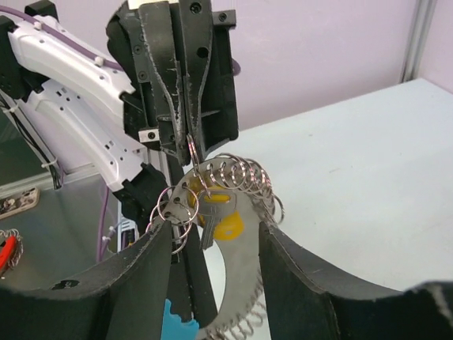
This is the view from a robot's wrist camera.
[request] The silver key: how far in front of the fingers, along the direction the hand points?
[reply] 2.9 centimetres
[request] Gripper pointing at the silver key with under 1.3 centimetres of offset from its axis?
[reply] no
